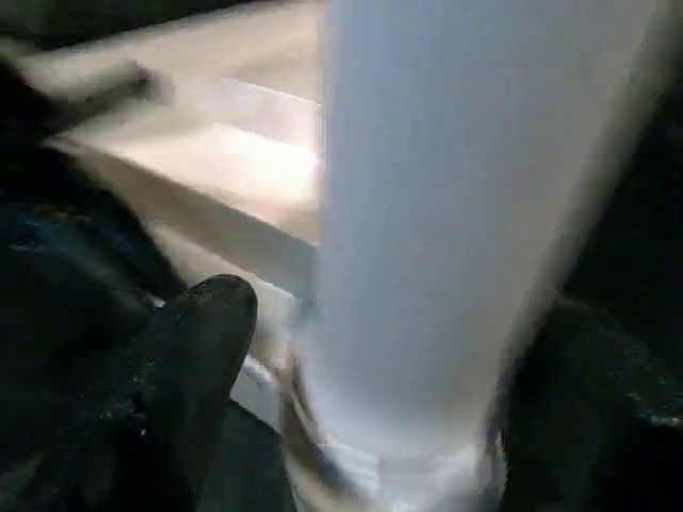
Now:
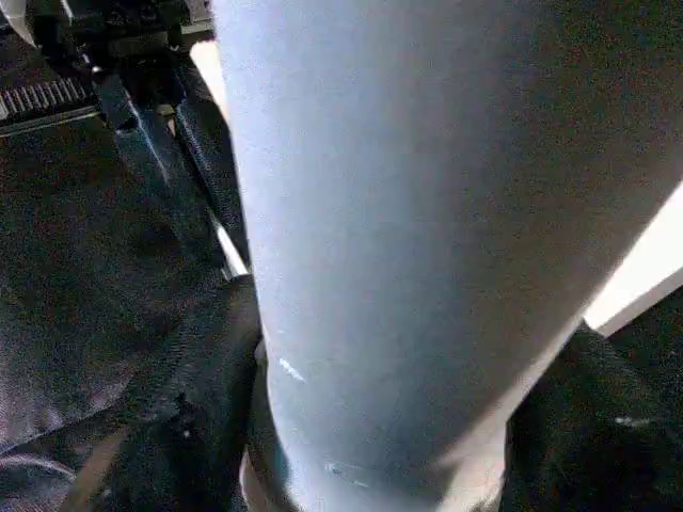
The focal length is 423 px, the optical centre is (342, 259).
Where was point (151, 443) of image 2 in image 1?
on the gripper
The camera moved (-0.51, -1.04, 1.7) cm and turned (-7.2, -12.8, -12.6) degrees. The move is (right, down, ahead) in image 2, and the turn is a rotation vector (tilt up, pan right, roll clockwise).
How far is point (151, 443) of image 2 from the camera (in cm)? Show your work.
Same point in image 1: it moves with the camera, so can't triangulate
Depth by eye ≈ 6.4 cm
